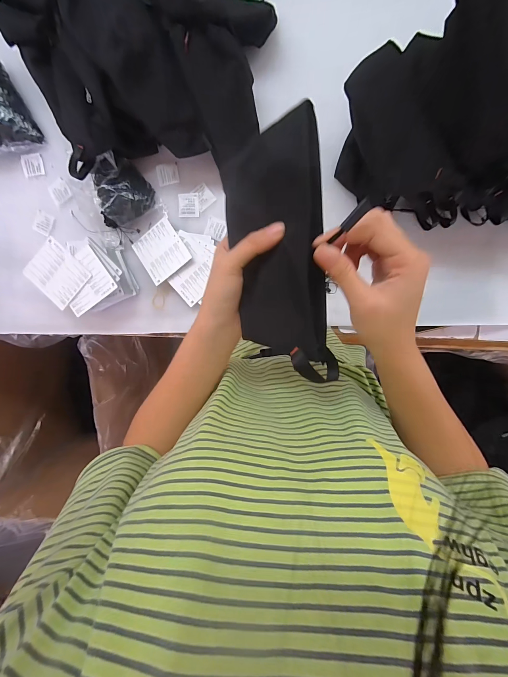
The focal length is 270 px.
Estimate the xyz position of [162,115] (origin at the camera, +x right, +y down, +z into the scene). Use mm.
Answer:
(-138, -337, 409)

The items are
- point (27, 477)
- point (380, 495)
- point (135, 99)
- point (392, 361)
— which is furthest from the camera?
point (27, 477)

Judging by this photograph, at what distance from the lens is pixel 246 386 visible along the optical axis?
0.310 meters

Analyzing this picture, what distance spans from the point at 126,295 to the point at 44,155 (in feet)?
1.034

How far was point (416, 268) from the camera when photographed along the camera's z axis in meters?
0.199

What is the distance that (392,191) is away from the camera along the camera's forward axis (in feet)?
1.358

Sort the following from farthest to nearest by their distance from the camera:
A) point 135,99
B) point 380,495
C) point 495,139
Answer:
point 135,99
point 495,139
point 380,495

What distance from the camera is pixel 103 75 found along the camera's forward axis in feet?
1.281

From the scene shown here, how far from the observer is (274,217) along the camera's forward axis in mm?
225

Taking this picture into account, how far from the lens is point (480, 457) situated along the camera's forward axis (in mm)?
295

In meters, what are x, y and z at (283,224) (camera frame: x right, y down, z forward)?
(0.025, -0.094, 0.223)

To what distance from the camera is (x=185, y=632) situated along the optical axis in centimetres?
13.9

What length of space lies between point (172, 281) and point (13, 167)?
378 mm

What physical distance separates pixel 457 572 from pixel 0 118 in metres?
0.843

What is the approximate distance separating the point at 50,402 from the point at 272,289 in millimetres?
1323

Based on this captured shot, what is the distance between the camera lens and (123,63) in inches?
14.30

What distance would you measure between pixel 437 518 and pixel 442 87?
453mm

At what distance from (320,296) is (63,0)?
1.939 feet

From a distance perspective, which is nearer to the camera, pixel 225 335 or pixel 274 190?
pixel 274 190

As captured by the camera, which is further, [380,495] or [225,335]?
[225,335]

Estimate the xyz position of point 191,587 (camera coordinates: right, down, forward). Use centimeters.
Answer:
(-3.5, 14.1, 15.3)

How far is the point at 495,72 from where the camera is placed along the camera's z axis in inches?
11.33

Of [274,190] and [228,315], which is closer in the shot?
[274,190]
